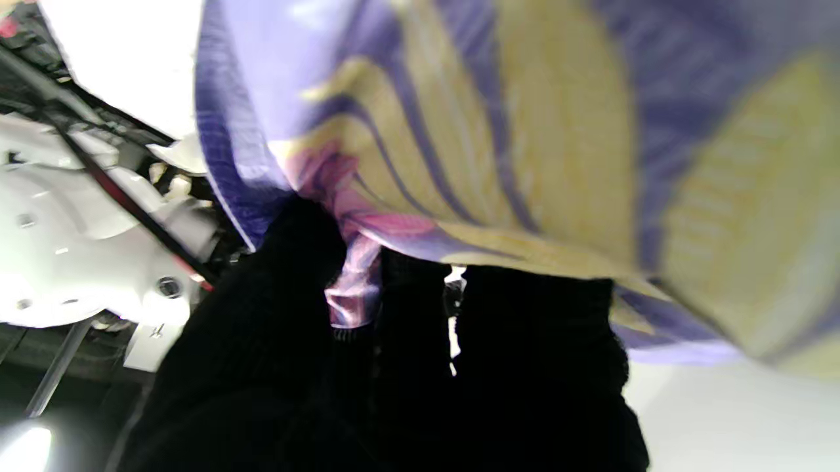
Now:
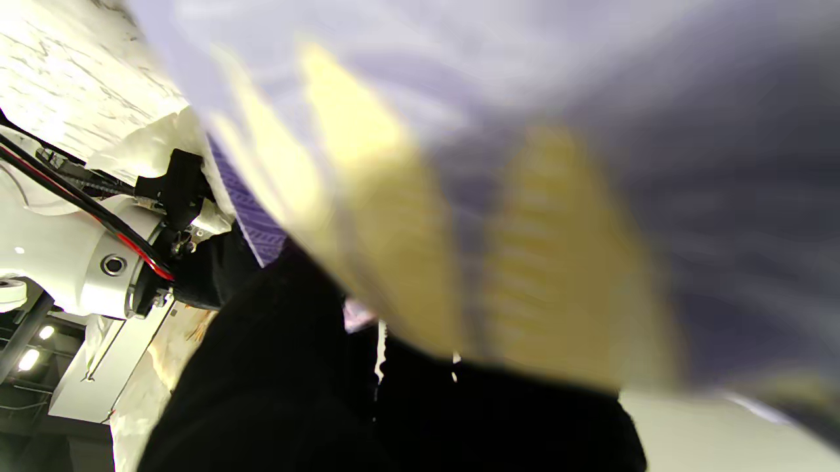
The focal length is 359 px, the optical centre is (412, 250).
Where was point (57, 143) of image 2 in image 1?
[123, 105]
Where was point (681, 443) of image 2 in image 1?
[761, 414]
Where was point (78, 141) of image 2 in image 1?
[142, 102]
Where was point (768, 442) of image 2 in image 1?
out of view
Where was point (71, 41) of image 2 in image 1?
out of view
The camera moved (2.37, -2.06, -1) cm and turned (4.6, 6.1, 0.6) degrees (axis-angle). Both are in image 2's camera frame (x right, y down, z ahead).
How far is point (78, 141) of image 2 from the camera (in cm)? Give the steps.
Same point in image 1: (142, 102)
Lens distortion: small
Corrected for the turn = (142, 102) rotated by (-4.6, -6.1, -0.6) degrees = (85, 126)
Disparity in y = 126 - 141 = -15 px
Pixels from centre = 126 - 250 = -124 px
Depth = (focal length * move down - pixels from centre * move ahead) / disparity = (359 * (-2.06) - (-124) * (-1)) / (-15) = (-739.54 - 124) / (-15) = -863.54 / (-15) = 57.6 cm
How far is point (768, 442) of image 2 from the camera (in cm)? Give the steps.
Same point in image 1: out of view, so can't triangulate
Estimated depth ~ 36.1 cm
